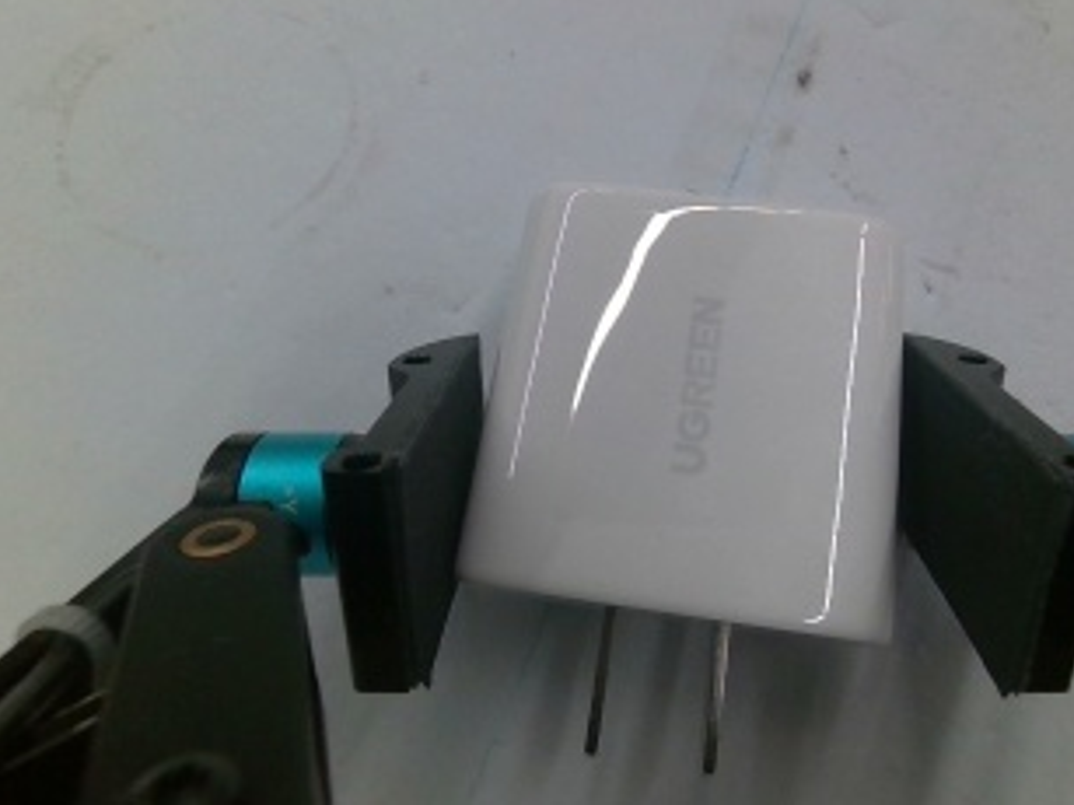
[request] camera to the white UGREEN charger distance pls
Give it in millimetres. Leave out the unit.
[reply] 73
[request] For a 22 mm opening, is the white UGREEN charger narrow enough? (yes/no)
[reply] no
